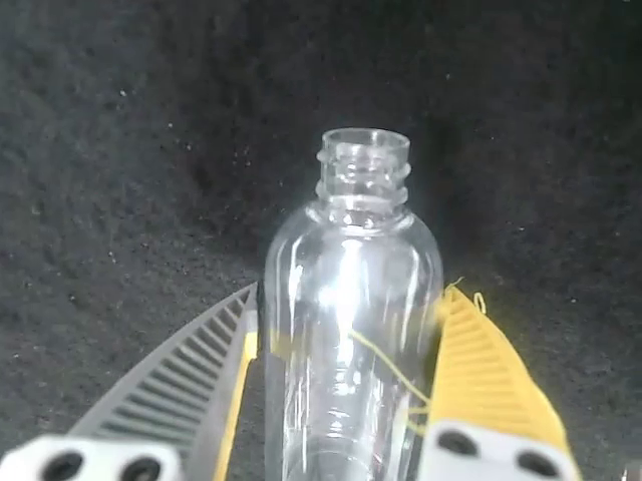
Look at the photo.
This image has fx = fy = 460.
Work out how far the uncapped bottle seen at column 351, row 251 is from the camera's viewpoint. Report lengths in m. Answer in a sentence. In camera coordinates, the uncapped bottle seen at column 351, row 251 has a depth of 0.105 metres.
Tell me how far into the scene the spot at pixel column 70, row 112 sits, measured from the camera. Report lengths in m. Answer in a sentence. From the viewpoint of this photo, the spot at pixel column 70, row 112 is 0.130 metres away.
Depth of the spot at pixel column 597, row 283 from the viewer? Report lengths in m. Answer in a sentence. The range from the camera to the spot at pixel column 597, row 283 is 0.140 metres.
What's the depth to the spot at pixel column 505, row 461? Report lengths in m. Answer in a sentence. The distance from the camera to the spot at pixel column 505, row 461 is 0.072 metres.
how far is it the spot at pixel column 597, row 283 to the uncapped bottle seen at column 351, row 251
Report lengths in m. Answer in a sentence. As the crow flies, the spot at pixel column 597, row 283 to the uncapped bottle seen at column 351, row 251 is 0.087 metres.
How far back from the lens is the spot at pixel column 106, row 116? Report lengths in m. Answer in a sentence. Along the camera's viewing axis, the spot at pixel column 106, row 116 is 0.129 metres out.
What's the distance from my viewpoint to the spot at pixel column 341, row 403? Report lengths in m. Answer in a sentence. As far as I can tell, the spot at pixel column 341, row 403 is 0.109 metres from the camera.
